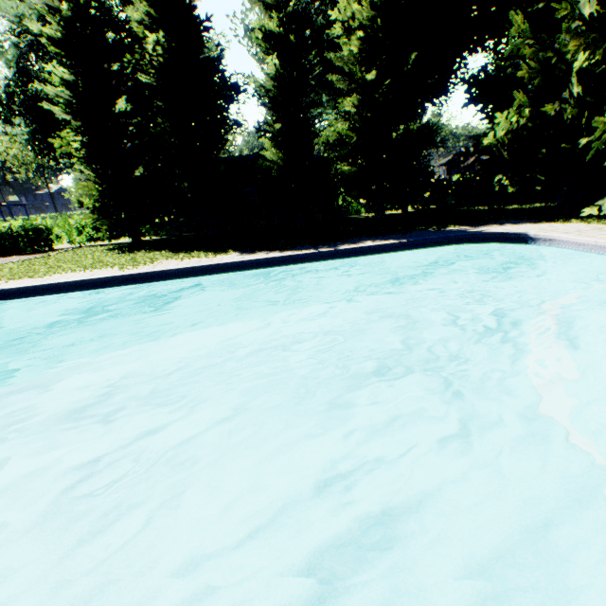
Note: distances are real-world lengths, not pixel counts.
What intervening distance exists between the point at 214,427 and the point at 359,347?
14.4 feet

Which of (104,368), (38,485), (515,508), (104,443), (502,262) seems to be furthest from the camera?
(502,262)

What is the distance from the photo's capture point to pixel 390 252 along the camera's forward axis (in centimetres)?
1106

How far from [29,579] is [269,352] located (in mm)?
6158

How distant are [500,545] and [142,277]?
417 inches

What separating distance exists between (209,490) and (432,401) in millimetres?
4532

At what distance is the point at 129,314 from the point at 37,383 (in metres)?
3.33

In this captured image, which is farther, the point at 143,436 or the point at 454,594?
the point at 143,436

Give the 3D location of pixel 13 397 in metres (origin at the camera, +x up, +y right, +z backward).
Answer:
(-2.77, -8.50, -8.91)

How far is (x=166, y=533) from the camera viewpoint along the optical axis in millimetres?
4508

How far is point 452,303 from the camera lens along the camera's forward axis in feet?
34.8

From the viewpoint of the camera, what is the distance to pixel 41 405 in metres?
8.26

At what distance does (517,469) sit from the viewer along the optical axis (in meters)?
4.66

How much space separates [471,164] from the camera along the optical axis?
15.1m

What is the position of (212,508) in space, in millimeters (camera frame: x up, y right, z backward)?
(-3239, -1422, -4766)

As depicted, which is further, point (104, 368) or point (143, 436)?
point (104, 368)

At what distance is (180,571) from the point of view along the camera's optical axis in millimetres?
4012

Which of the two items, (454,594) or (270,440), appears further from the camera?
(270,440)

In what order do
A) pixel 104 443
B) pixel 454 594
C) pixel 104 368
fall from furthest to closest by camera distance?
pixel 104 368, pixel 104 443, pixel 454 594

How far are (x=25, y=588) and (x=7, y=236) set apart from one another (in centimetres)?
2111

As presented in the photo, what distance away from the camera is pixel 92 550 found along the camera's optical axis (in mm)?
4430

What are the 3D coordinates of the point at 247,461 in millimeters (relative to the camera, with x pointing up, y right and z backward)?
(-2891, -1010, -5523)

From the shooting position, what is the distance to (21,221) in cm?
1789
